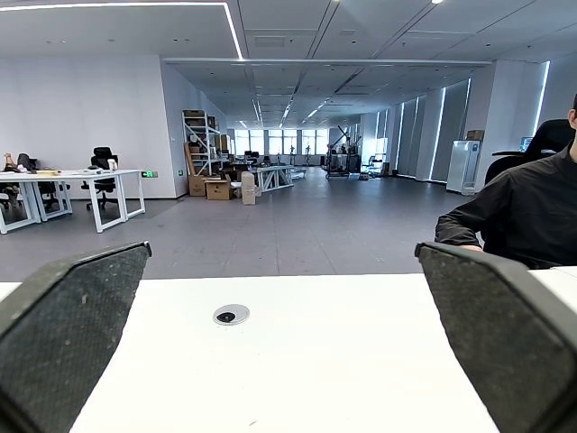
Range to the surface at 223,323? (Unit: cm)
Roughly 41.9 centimeters
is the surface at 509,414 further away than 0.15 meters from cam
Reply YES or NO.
NO
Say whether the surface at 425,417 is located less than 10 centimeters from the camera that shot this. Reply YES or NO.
NO
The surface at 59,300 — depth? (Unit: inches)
Roughly 2.6 inches
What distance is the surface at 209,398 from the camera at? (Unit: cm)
Roughly 29.6 centimeters
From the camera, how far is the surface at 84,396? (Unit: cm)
Roughly 7.6 centimeters
